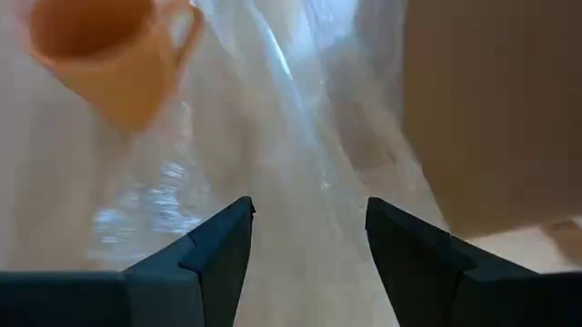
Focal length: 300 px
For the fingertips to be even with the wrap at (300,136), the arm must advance 15 cm.
